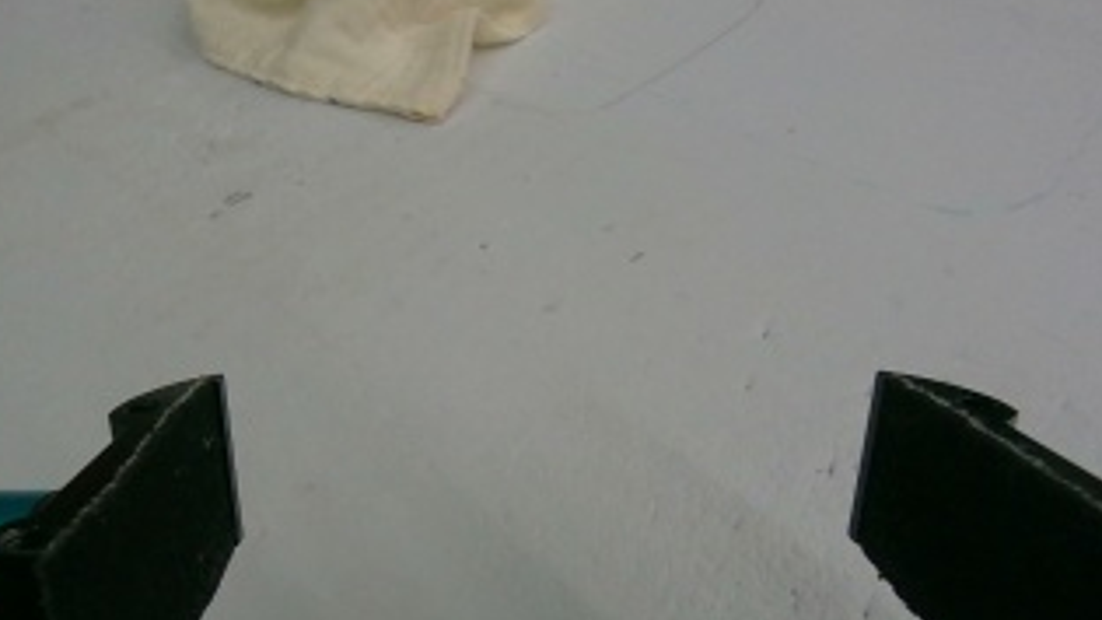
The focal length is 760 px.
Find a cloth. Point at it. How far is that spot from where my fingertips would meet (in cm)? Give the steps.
Where the fingertips would meet: at (524, 428), depth ≈ 11.2 cm
Cloth: at (358, 36), depth ≈ 29.3 cm
Ahead = object depth - fingertip depth = 29.3 - 11.2 = 18.1 cm
Right of the fingertips ≈ -5.0 cm
Down from the fingertips ≈ -14.1 cm
Distance = √(ahead² + right² + down²) = √(18.1² + (-5.0)² + (-14.1)²) = 23.5 cm
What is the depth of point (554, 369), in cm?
19.2
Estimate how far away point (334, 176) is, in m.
0.25
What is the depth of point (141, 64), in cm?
30.6
